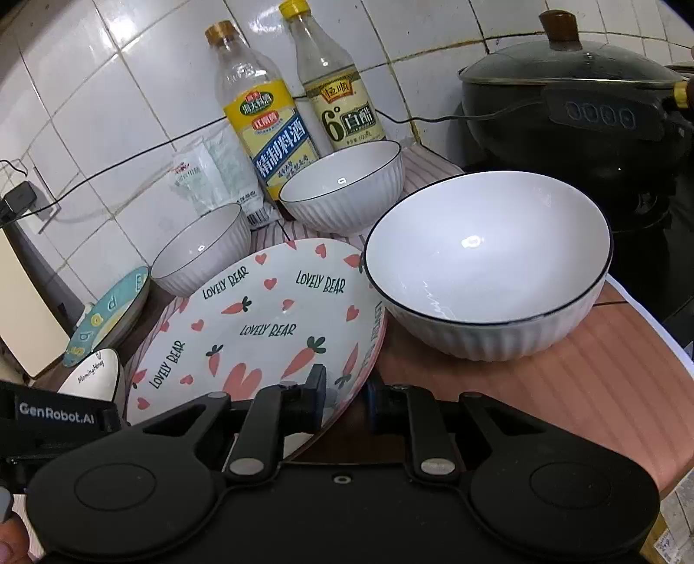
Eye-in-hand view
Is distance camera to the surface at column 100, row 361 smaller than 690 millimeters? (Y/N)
Y.
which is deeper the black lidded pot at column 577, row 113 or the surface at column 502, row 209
surface at column 502, row 209
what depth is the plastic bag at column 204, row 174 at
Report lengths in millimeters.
365
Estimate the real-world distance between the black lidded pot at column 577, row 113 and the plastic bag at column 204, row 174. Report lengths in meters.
0.398
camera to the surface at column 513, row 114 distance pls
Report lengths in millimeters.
199
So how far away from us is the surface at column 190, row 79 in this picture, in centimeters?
30.6
